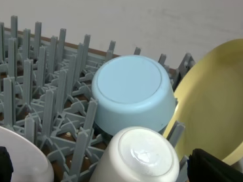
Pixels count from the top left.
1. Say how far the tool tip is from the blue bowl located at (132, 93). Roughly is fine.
About 16 centimetres
